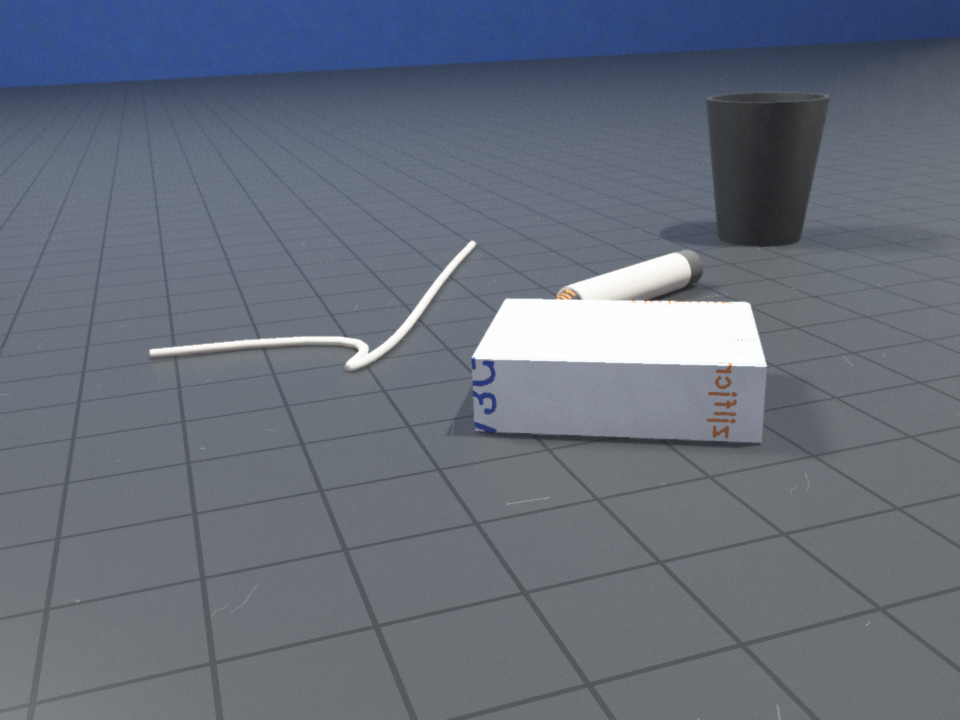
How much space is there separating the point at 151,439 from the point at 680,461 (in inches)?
7.16

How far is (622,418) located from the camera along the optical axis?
321mm

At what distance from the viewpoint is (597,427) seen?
324 mm

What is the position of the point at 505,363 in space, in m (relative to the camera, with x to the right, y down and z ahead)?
(0.009, 0.001, 0.322)

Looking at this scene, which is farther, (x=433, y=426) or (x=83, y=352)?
(x=83, y=352)

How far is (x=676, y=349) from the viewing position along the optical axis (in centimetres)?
32.2

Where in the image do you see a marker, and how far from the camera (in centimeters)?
(639,280), 46.2 centimeters

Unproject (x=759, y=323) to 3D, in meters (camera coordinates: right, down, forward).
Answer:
(0.127, -0.017, 0.437)

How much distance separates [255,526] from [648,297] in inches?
10.09

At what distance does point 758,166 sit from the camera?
0.557m

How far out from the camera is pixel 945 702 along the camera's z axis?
19.6cm

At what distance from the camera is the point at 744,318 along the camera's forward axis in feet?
1.154

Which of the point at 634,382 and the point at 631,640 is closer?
the point at 631,640

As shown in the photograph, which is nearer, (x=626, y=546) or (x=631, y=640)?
(x=631, y=640)

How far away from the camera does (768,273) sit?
51.9cm

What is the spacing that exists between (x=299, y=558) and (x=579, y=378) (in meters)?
0.112

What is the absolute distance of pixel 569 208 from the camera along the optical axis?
71.6 centimetres

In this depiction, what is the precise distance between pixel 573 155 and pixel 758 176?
446mm
